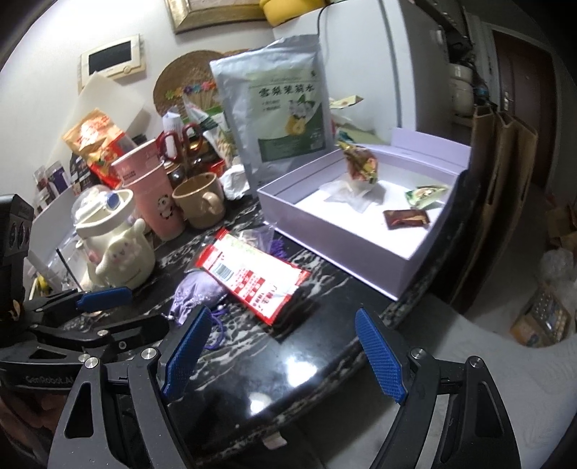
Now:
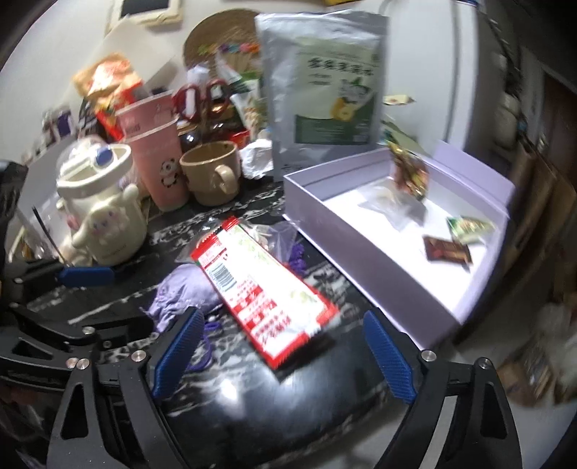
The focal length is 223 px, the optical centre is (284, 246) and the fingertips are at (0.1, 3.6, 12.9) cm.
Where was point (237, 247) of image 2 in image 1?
[230, 248]
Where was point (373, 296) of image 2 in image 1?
[344, 265]
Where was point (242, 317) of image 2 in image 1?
[241, 294]
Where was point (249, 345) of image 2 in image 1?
[252, 321]
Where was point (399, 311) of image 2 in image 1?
[367, 271]
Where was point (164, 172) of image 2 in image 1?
[161, 206]
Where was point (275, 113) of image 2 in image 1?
[242, 141]
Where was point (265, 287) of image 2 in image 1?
[254, 270]
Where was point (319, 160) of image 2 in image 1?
[285, 172]
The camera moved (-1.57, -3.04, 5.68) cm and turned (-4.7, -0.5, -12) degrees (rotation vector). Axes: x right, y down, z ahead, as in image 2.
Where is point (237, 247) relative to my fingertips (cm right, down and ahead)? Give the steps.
Match in image 1: (230, 248)
Lens distortion: small
With the camera's turn undone = (230, 248) rotated by (4.7, 0.5, 12) degrees = (234, 219)
Parallax in y = 219 - 247 = -28 px
Pixels from centre = 219 - 246 = -27 px
Depth = (focal length * move down - pixels from centre * move ahead) / parallax = (223 * (-3.04) - (-27) * 5.68) / (-28) = (-677.92 - (-153.36)) / (-28) = -524.56 / (-28) = 18.7 cm
Right of the camera = (x - centre x) * depth / focal length = (237 - 284) * 18.7 / 223 = -3.9 cm
Down from the camera = (y - centre y) * depth / focal length = (247 - 246) * 18.7 / 223 = 0.1 cm
From the fingertips = (right, down, depth) - fingertips = (-3.9, 0.1, 18.7) - (0.1, 3.6, 12.9) = (-4.0, -3.5, 5.8) cm
Between the fingers? no
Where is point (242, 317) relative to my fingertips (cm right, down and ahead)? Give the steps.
Match in image 1: (241, 294)
Lens distortion: small
With the camera's turn undone = (241, 294) rotated by (4.7, 0.5, 12) degrees = (237, 266)
Parallax in y = 266 - 317 = -51 px
Pixels from centre = 266 - 246 = 20 px
Depth = (focal length * move down - pixels from centre * move ahead) / parallax = (223 * (-3.04) - 20 * 5.68) / (-51) = (-677.92 - 113.6) / (-51) = -791.52 / (-51) = 15.5 cm
Right of the camera: about -3.1 cm
Down from the camera: about 5.2 cm
From the fingertips = (right, down, depth) - fingertips = (-3.1, 5.2, 15.5) - (0.1, 3.6, 12.9) = (-3.2, 1.6, 2.6) cm
Between the fingers? no
